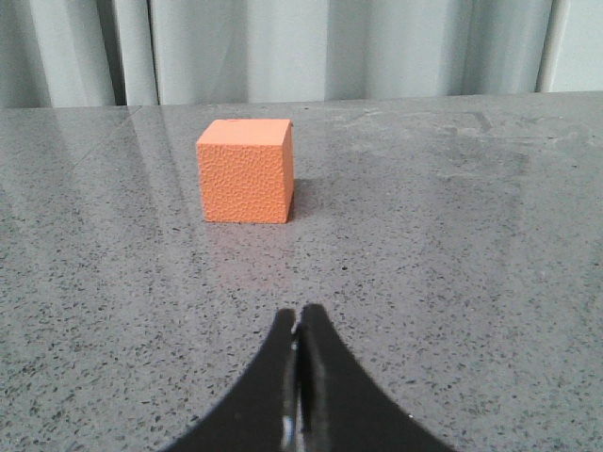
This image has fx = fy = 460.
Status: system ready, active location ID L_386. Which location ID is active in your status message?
The active location ID is L_386.
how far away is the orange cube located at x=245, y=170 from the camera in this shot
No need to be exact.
0.31 m
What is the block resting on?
A speckled grey surface.
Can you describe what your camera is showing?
I see an orange block sitting on a speckled grey surface, with a pale, ridged backdrop behind it and a dark pointed gripper part at the bottom of the view.
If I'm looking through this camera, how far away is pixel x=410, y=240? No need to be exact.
0.31 m
